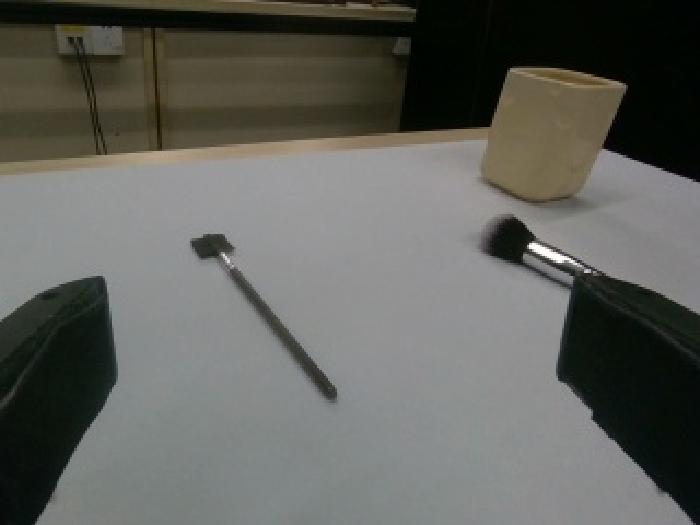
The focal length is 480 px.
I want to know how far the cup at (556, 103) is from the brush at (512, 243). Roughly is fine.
0.15 m
